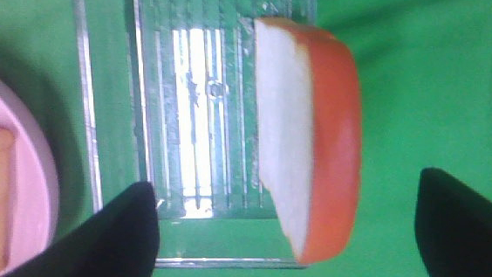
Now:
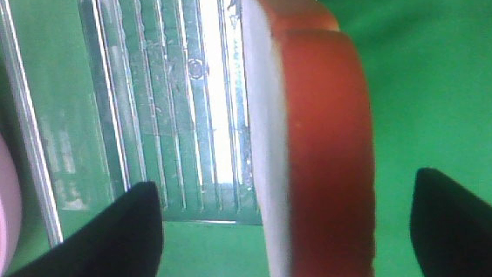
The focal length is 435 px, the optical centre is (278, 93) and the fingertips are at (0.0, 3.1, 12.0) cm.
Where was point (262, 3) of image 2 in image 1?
[283, 27]
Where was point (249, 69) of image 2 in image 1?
[262, 84]
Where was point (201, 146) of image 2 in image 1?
[216, 152]
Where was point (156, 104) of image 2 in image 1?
[181, 118]
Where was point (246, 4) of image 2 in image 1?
[263, 34]
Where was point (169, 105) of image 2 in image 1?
[191, 119]
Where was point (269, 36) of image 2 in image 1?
[292, 45]
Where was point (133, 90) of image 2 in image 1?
[164, 107]
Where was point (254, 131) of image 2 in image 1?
[264, 132]
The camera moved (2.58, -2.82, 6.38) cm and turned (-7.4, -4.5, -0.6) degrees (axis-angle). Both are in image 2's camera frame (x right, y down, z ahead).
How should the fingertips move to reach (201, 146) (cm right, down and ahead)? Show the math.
Match in image 1: (216, 152)
Lens distortion: small
Without the rotation = (216, 152) rotated by (7.4, 4.5, 0.6) degrees = (251, 95)
Disparity in y = 95 - 146 = -51 px
Pixels from centre = 95 - 93 = 2 px
Depth = (focal length * move down - pixels from centre * move ahead) / disparity = (435 * (-2.82) - 2 * 6.38) / (-51) = (-1226.7 - 12.76) / (-51) = -1239.46 / (-51) = 24.3 cm
Right of the camera = (x - centre x) * depth / focal length = (201 - 278) * 24.3 / 435 = -4.3 cm
Down from the camera = (y - centre y) * depth / focal length = (146 - 93) * 24.3 / 435 = 3.0 cm
Offset = (right, down, depth) - fingertips = (-4.3, 3.0, 24.3) - (0.0, 3.1, 12.0) = (-4.3, -0.1, 12.3) cm
Between the fingers? no
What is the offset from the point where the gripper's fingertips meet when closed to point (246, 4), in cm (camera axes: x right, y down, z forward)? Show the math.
Match in image 1: (263, 34)
Lens distortion: small
Without the rotation = (263, 34) rotated by (7.4, 4.5, 0.6) degrees = (298, -25)
Disparity in x = 298 - 246 = 52 px
Pixels from centre = 298 - 278 = 20 px
Depth = (focal length * move right - pixels from centre * move ahead) / disparity = (435 * 2.58 - 20 * 6.38) / 52 = (1122.3 - 127.6) / 52 = 994.7 / 52 = 19.1 cm
Right of the camera = (x - centre x) * depth / focal length = (246 - 278) * 19.1 / 435 = -1.4 cm
Down from the camera = (y - centre y) * depth / focal length = (4 - 93) * 19.1 / 435 = -3.9 cm
Offset = (right, down, depth) - fingertips = (-1.4, -3.9, 19.1) - (0.0, 3.1, 12.0) = (-1.4, -7.0, 7.1) cm
Between the fingers? no
